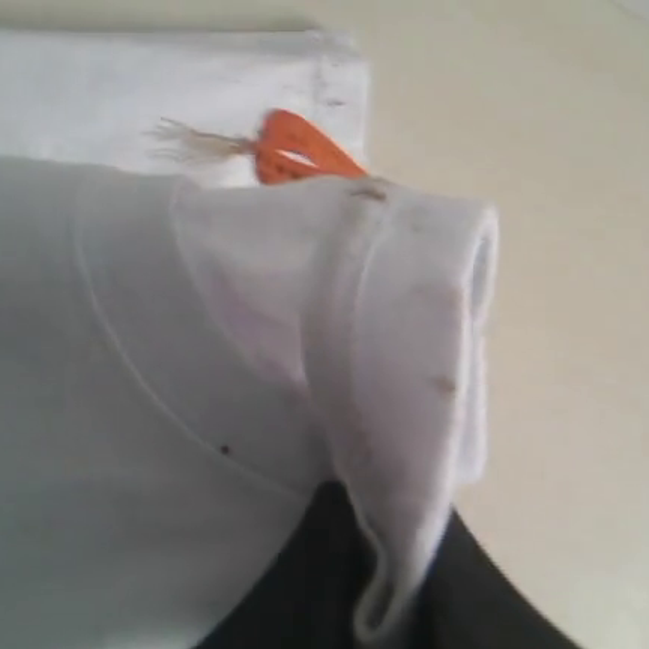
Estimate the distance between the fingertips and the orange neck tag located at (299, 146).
197mm

